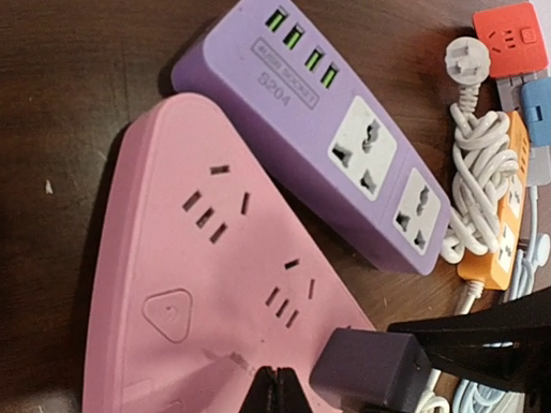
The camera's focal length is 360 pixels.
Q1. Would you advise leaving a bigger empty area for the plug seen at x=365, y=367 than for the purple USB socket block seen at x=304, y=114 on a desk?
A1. no

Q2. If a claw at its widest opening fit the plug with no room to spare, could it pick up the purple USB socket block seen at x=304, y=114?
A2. no

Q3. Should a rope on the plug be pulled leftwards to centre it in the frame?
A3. yes

